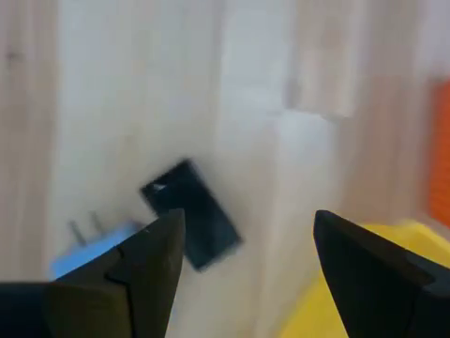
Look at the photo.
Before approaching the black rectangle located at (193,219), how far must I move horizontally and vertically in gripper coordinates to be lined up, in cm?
Shift 2.7 centimetres left and 3.3 centimetres down.
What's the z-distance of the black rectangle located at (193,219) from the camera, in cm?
Roughly 17.6 centimetres from the viewpoint.
